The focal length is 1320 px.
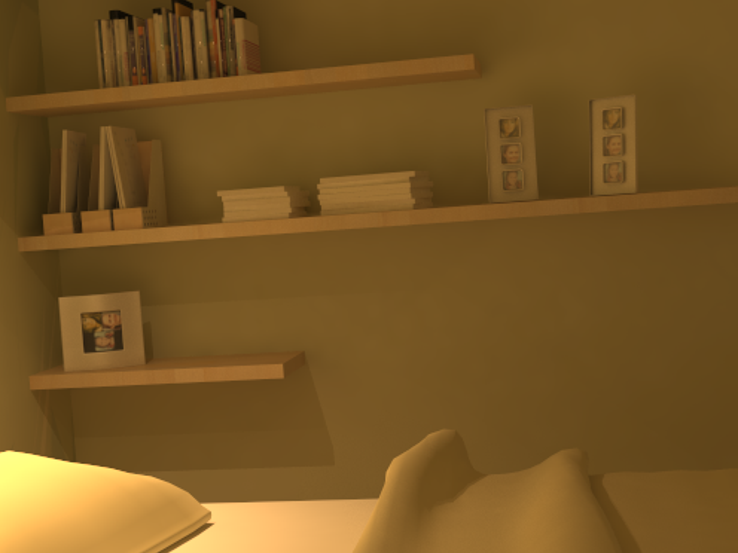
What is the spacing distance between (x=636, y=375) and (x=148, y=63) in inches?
65.0

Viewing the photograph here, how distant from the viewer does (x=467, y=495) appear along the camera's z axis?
2563 millimetres

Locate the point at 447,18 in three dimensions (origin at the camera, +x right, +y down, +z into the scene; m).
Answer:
(0.22, -0.74, 3.81)

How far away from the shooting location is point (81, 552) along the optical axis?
219cm

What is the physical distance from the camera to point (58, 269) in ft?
13.2

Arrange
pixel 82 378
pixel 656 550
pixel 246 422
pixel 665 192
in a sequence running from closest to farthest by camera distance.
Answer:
pixel 656 550 → pixel 665 192 → pixel 82 378 → pixel 246 422

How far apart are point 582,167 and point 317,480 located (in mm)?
1211

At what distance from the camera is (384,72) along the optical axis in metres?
3.55

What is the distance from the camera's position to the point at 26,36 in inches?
153

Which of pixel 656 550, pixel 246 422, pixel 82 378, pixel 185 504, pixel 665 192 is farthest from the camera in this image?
pixel 246 422

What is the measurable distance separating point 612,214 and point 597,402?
54cm

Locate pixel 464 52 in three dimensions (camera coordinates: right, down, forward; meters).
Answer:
(0.27, -0.64, 3.81)

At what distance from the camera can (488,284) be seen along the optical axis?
3.85m

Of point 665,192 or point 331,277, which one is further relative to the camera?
point 331,277

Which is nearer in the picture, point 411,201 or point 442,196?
point 411,201

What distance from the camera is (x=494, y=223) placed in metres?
3.83

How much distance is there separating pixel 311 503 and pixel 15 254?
1.42 meters

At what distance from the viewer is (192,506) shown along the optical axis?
8.44 ft

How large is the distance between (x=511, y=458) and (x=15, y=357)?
145cm

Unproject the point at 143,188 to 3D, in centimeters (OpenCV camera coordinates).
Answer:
(-67, -26, 391)

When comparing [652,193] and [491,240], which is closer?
[652,193]

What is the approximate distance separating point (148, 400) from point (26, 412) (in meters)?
0.43

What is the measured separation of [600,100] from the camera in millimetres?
3604
